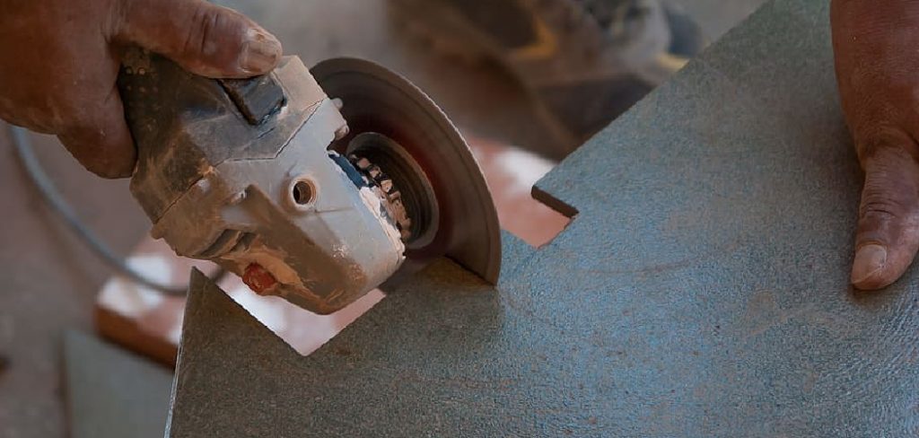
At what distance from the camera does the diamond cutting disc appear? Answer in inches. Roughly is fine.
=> About 23 in
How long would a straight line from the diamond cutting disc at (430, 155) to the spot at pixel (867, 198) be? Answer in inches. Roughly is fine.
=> About 8 in
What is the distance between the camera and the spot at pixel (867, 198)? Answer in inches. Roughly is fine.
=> About 24 in
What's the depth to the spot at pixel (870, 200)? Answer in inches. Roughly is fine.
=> About 24 in
